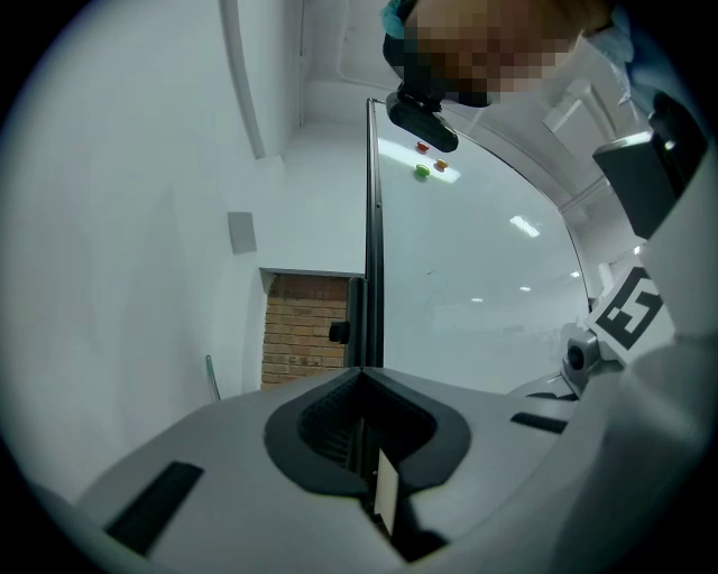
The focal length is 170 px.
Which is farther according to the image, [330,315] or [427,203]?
[330,315]

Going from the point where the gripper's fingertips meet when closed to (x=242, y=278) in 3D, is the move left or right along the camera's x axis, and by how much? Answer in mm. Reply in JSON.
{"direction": "left", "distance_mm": 612}

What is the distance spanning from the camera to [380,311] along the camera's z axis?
18.0 cm

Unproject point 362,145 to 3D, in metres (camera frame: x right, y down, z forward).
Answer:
(0.030, -1.292, 1.271)

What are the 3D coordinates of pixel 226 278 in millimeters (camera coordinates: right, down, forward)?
(-691, -45, 744)

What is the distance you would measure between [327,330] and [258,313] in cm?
40.1

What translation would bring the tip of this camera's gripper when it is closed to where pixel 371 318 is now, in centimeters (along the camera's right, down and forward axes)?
(0.5, -2.0, 6.3)

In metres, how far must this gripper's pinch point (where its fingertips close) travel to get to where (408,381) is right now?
0.033

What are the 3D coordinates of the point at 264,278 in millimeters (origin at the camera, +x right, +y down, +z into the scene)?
(-551, -50, 904)

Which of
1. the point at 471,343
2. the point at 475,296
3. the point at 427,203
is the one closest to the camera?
the point at 471,343

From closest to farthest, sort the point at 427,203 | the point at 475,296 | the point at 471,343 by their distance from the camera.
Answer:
the point at 471,343, the point at 475,296, the point at 427,203

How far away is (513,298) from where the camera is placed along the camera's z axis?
239 millimetres

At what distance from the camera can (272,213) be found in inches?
36.77

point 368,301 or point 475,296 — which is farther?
point 475,296

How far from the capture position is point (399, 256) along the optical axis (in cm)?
20.6

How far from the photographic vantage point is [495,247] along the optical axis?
260mm

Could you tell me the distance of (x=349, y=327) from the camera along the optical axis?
159 mm

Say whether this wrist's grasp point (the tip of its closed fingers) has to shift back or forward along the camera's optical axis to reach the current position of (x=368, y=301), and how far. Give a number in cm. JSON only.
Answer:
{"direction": "forward", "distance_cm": 6.7}

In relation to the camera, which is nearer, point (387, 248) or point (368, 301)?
point (368, 301)

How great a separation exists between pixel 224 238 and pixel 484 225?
1024 millimetres

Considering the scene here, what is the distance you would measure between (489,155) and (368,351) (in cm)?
73.1

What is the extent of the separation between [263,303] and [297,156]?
3.832ft

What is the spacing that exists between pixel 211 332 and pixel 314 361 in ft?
1.832

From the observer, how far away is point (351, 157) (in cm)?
120.1

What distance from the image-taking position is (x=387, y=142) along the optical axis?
274 mm

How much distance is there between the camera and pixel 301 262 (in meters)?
0.923

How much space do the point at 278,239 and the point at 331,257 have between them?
1.099 ft
